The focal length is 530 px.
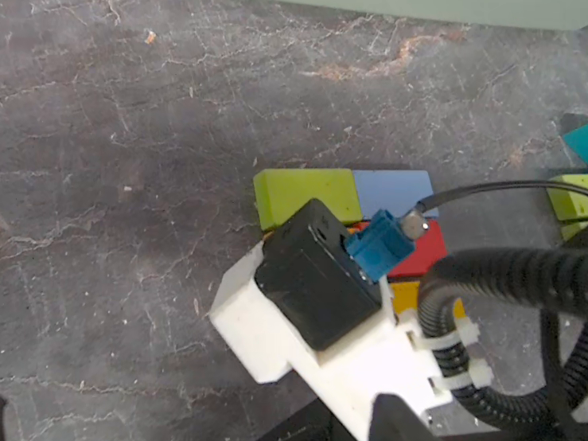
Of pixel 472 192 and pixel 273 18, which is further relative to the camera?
pixel 472 192

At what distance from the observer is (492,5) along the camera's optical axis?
1.375 ft

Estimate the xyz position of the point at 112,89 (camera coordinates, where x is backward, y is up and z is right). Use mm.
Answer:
(-277, 68, -101)

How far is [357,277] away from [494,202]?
0.277 m

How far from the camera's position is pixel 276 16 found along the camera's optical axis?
1.163ft

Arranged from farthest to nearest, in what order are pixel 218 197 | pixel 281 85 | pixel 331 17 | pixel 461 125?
pixel 461 125
pixel 331 17
pixel 281 85
pixel 218 197

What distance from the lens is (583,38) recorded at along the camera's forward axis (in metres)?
0.548

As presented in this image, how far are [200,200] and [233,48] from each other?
10.0 cm

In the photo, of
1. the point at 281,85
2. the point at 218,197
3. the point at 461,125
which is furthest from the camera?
the point at 461,125

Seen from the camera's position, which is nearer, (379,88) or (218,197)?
(218,197)

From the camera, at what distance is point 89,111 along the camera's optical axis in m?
0.267

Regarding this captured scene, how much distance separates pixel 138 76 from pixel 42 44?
5.5 centimetres

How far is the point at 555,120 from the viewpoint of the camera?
1.594ft

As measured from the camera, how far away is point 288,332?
0.171 meters

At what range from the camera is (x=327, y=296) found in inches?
6.57

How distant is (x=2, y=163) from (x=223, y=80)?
13.9 cm

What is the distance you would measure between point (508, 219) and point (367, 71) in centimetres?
14.0

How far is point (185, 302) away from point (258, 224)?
61 millimetres

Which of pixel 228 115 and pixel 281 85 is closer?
pixel 228 115

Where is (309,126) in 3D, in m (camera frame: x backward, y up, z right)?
(-0.346, 0.058, 0.008)

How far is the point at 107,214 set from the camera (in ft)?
0.855

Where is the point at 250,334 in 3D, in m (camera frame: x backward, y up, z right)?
(-0.173, -0.032, -0.015)

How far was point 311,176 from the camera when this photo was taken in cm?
31.6
